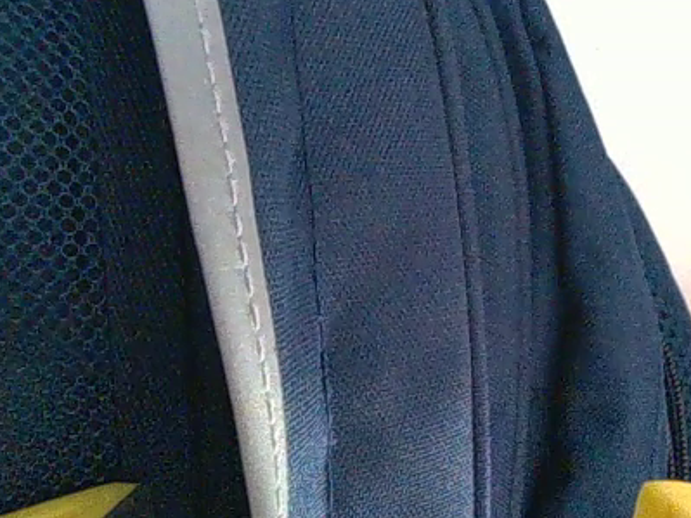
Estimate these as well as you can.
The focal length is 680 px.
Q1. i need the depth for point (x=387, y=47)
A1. 10.2 cm

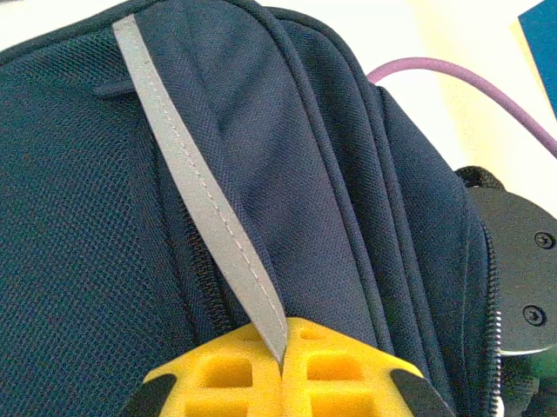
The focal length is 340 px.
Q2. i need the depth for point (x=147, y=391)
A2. 5.8 cm

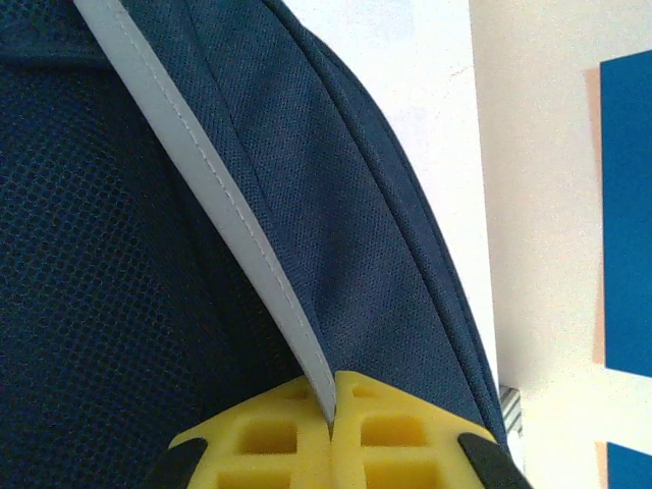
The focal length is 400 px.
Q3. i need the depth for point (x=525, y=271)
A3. 61.9 cm

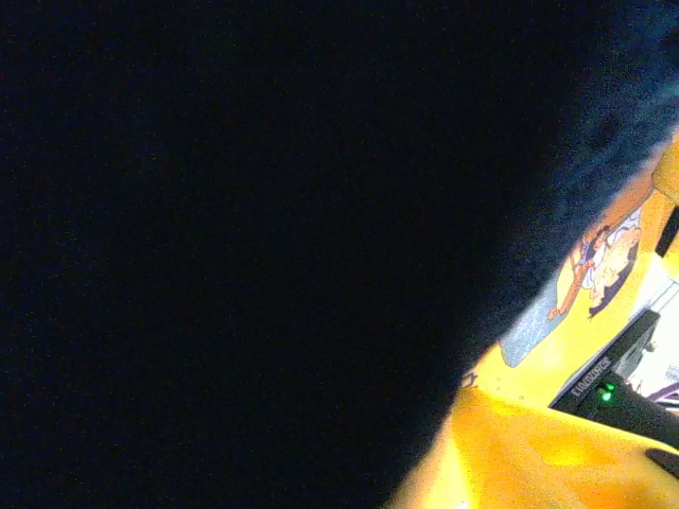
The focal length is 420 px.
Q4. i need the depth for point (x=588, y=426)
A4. 7.1 cm

